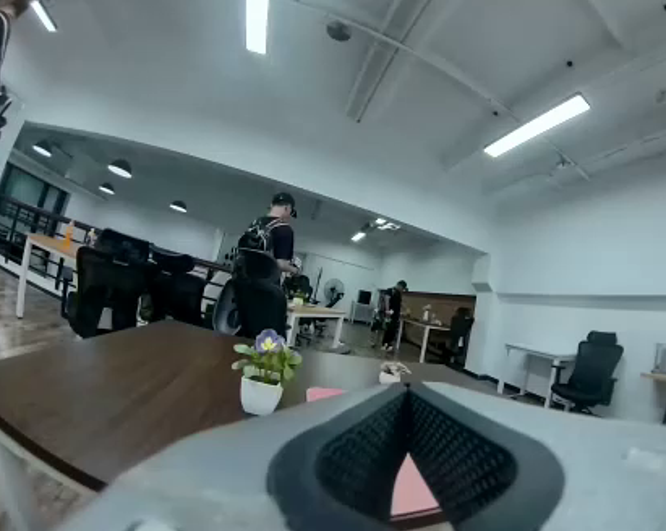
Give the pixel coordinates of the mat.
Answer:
(414, 488)

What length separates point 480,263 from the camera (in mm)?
3590

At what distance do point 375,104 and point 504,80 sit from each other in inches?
62.46

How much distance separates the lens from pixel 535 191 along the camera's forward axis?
8.968ft

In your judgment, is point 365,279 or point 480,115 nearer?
point 480,115

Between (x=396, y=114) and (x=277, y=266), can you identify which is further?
(x=396, y=114)

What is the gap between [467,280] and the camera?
409.0 cm

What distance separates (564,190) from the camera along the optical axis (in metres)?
2.225

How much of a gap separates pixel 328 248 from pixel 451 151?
10.597 feet

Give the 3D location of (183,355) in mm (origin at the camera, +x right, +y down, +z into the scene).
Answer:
(-411, 237, 628)

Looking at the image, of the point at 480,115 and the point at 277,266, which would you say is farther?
the point at 480,115

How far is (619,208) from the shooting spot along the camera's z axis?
144.7cm

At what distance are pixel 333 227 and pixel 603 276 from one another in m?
4.914

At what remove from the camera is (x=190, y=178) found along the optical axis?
16.498 feet

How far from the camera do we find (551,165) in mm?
2229

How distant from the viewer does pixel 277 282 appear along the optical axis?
3.991 ft

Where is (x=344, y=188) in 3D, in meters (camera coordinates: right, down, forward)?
(0.123, -0.996, 3.098)

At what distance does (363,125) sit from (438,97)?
1.149 metres
